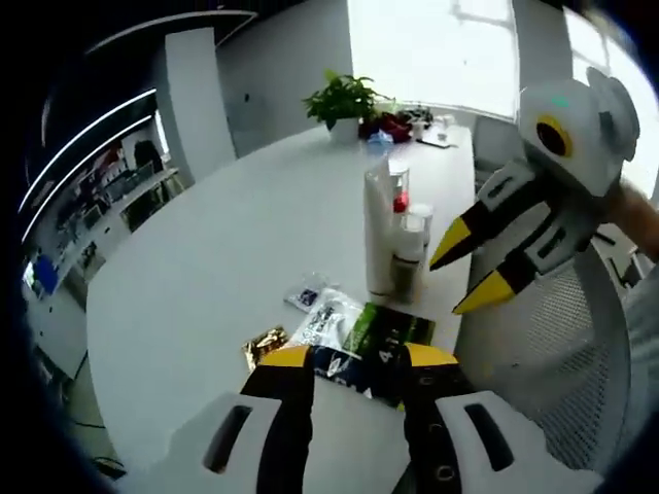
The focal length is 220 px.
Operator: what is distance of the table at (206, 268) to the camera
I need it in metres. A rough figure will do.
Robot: About 0.37 m
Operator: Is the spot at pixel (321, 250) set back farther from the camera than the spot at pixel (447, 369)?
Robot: Yep
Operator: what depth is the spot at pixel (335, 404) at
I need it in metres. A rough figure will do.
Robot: About 0.19 m
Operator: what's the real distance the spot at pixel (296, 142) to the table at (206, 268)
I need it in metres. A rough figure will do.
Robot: About 1.01 m
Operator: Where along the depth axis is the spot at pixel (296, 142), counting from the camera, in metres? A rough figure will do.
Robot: About 1.12 m
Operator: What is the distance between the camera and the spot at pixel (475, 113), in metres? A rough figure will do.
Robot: About 1.52 m
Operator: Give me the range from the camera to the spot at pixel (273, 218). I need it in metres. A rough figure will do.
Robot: About 0.48 m
